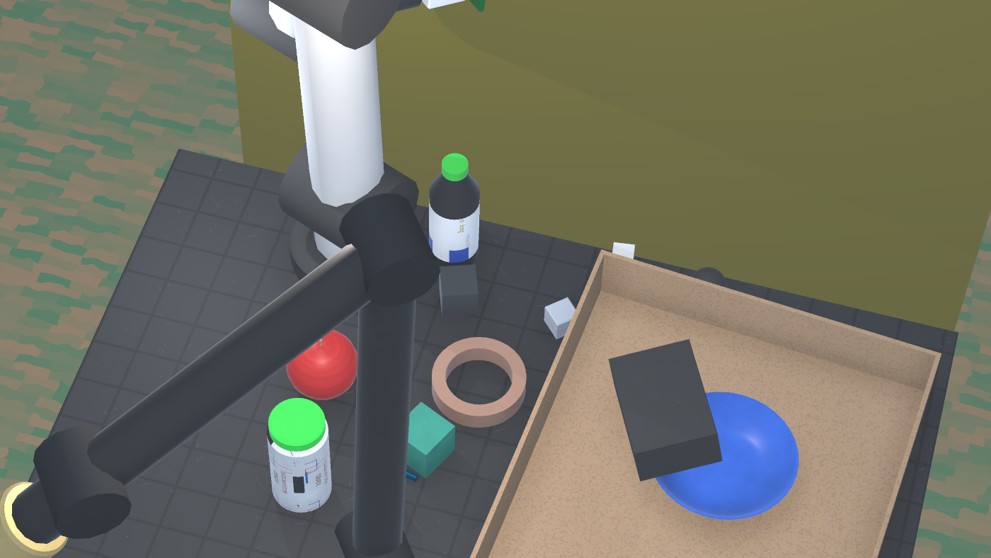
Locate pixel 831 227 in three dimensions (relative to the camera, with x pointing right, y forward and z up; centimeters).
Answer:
(42.3, 315.2, 6.5)

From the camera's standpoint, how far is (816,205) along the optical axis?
3.125 meters

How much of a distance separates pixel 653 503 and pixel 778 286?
2.029ft

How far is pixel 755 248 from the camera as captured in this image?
3.229m

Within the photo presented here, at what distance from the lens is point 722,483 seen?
2.756 metres

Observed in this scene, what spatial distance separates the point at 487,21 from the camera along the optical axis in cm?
301.9

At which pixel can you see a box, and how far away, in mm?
[665, 410], 2706 mm

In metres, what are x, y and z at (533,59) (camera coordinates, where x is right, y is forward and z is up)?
(0.046, 3.051, 0.268)

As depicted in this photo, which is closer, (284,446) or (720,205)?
(284,446)

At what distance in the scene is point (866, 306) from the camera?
3.262m

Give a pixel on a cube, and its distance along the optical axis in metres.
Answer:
(459, 290), 2.858 metres

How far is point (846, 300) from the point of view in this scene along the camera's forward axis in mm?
3263

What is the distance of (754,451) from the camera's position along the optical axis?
2780mm

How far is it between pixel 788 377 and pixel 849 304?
450 mm

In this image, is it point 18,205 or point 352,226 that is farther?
point 18,205

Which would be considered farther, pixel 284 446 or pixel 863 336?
pixel 863 336

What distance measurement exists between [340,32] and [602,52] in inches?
23.49

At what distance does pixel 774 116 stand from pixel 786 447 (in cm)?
46.0

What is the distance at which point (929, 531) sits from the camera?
3486mm
